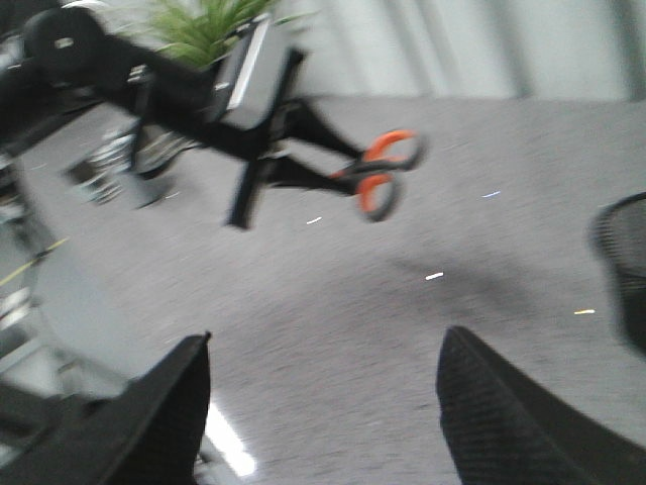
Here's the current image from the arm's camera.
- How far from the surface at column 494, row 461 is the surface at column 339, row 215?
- roughly 609mm
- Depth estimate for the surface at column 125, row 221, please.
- roughly 1037mm
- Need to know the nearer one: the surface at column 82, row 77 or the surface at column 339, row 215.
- the surface at column 82, row 77
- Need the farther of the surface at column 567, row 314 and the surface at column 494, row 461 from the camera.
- the surface at column 567, row 314
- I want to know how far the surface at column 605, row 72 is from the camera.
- roughly 623mm
